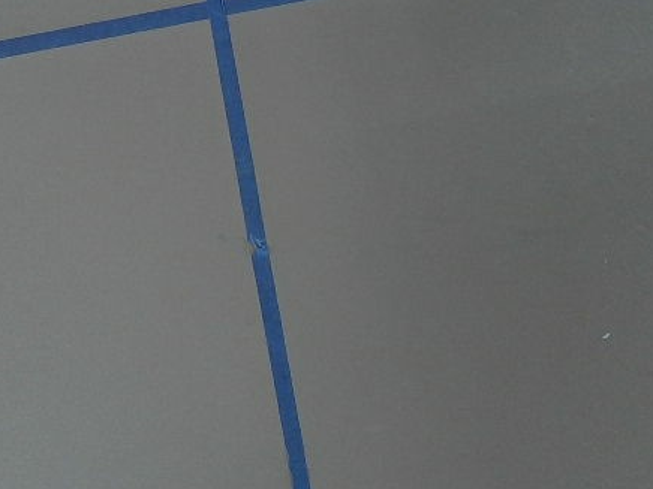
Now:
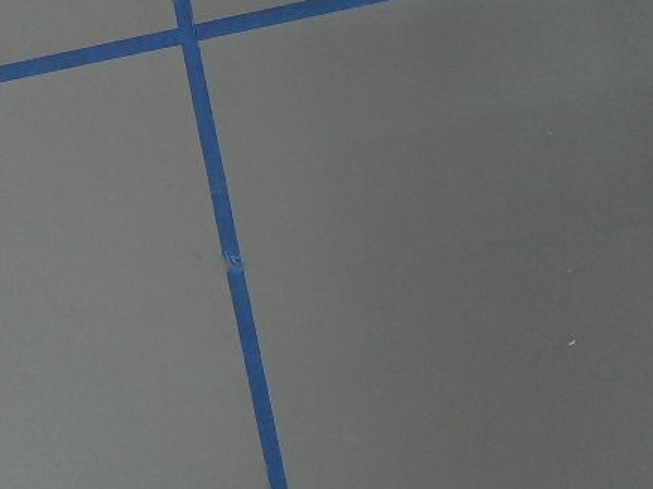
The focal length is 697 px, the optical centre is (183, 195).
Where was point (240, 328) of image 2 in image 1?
[264, 314]
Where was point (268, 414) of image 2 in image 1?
[291, 403]
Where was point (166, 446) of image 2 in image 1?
[185, 433]
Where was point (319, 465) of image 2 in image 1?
[342, 457]
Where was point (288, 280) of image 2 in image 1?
[315, 266]
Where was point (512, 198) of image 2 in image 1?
[550, 185]
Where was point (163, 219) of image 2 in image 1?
[187, 200]
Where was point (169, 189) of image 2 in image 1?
[194, 169]
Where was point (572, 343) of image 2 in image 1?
[607, 336]
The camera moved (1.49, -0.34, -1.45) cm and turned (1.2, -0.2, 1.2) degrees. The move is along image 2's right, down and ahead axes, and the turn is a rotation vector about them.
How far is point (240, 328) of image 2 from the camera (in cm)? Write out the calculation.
Match in image 1: (264, 314)
Lens distortion: small
Corrected for the turn = (264, 314) rotated by (-1.2, 0.2, -1.2) degrees = (269, 327)
Disparity in x = 269 − 240 = 29 px
Pixels from centre = 269 − 183 = 86 px
Depth = (focal length × move right − pixels from centre × move ahead) / disparity = (697 × 1.49 − 86 × (-1.45)) / 29 = (1038.53 − (-124.7)) / 29 = 1163.23 / 29 = 40.1 cm
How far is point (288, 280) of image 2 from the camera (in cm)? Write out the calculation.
Match in image 1: (315, 266)
Lens distortion: small
Corrected for the turn = (315, 266) rotated by (-1.2, 0.2, -1.2) degrees = (319, 278)
Disparity in x = 319 − 288 = 31 px
Pixels from centre = 319 − 183 = 136 px
Depth = (focal length × move right − pixels from centre × move ahead) / disparity = (697 × 1.49 − 136 × (-1.45)) / 31 = (1038.53 − (-197.2)) / 31 = 1235.73 / 31 = 39.9 cm
